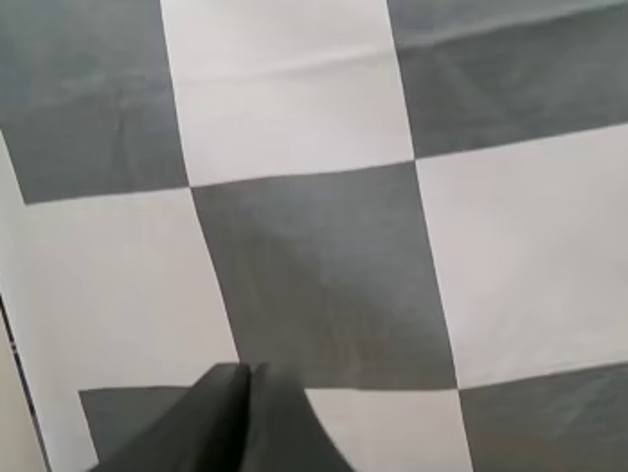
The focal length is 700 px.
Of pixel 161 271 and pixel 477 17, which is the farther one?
pixel 161 271

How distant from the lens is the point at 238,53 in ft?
1.568

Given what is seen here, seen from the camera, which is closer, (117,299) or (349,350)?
(349,350)

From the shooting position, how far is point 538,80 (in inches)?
18.15

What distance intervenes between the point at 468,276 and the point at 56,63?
32.5 cm

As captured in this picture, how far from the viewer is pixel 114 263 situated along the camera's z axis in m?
0.531

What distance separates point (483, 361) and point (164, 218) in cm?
24.7

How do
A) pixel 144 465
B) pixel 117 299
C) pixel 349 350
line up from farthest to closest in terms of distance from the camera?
pixel 117 299 → pixel 349 350 → pixel 144 465

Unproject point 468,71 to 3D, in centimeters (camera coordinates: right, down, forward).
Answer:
(10.4, -11.1, 46.6)

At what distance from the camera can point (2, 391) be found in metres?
0.580

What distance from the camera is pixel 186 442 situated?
0.088 meters

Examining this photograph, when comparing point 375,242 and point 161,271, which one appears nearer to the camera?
point 375,242

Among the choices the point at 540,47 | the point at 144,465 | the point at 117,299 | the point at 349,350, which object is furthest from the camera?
the point at 117,299

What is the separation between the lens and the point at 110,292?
540 millimetres

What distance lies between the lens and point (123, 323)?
547 millimetres

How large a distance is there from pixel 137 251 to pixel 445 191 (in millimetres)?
228

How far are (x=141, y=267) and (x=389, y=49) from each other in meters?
0.240

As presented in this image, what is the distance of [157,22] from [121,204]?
13.3 centimetres

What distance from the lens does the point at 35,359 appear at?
1.911 ft

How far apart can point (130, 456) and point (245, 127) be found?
414mm

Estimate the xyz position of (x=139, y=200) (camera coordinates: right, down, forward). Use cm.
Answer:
(-12.6, -2.6, 51.0)

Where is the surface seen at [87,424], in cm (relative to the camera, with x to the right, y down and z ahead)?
(-18.9, 15.7, 59.2)

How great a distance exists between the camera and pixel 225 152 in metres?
0.490
